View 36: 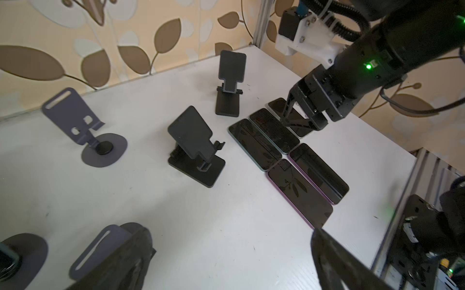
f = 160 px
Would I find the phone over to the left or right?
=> Right.
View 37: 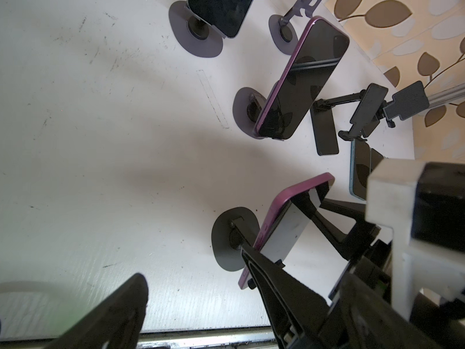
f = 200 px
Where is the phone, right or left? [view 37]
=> Right.
